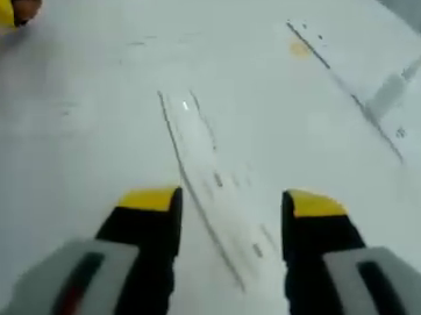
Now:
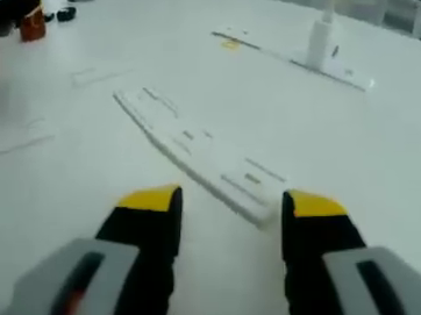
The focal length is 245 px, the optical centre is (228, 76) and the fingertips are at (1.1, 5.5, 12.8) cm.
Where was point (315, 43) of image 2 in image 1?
[384, 95]
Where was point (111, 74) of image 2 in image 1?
[164, 56]
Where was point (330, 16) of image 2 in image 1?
[411, 75]
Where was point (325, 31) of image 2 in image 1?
[399, 89]
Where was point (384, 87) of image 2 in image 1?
out of view
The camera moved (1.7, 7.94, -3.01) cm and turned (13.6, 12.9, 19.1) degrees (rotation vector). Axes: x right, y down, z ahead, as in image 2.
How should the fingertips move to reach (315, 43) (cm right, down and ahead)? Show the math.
Same point in image 1: (384, 95)
Lens distortion: large, but it mostly cancels out here
Without the rotation = (384, 95) rotated by (-13.6, -12.9, -19.1) degrees = (325, 109)
Parallax in y = 109 - 43 = 66 px
Pixels from centre = 109 - 76 = 33 px
Depth = (focal length · move down - pixels from centre · move ahead) / parallax = (245 · 7.94 - 33 · (-3.01)) / 66 = (1945.3 - (-99.33)) / 66 = 2044.63 / 66 = 31.0 cm
Right of the camera ≈ 11.7 cm
Down from the camera ≈ -4.3 cm
From the fingertips = (right, down, depth) - fingertips = (11.7, -4.3, 31.0) - (1.1, 5.5, 12.8) = (10.6, -9.8, 18.2) cm
Between the fingers? no
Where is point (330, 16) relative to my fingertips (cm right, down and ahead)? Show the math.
Same point in image 1: (411, 75)
Lens distortion: large, but it mostly cancels out here
Without the rotation = (411, 75) rotated by (-13.6, -12.9, -19.1) degrees = (337, 85)
Parallax in y = 85 - 16 = 69 px
Pixels from centre = 85 - 76 = 9 px
Depth = (focal length · move down - pixels from centre · move ahead) / parallax = (245 · 7.94 - 9 · (-3.01)) / 69 = (1945.3 - (-27.09)) / 69 = 1972.39 / 69 = 28.6 cm
Right of the camera ≈ 13.1 cm
Down from the camera ≈ -7.6 cm
From the fingertips = (right, down, depth) - fingertips = (13.1, -7.6, 28.6) - (1.1, 5.5, 12.8) = (12.0, -13.1, 15.8) cm
Between the fingers? no
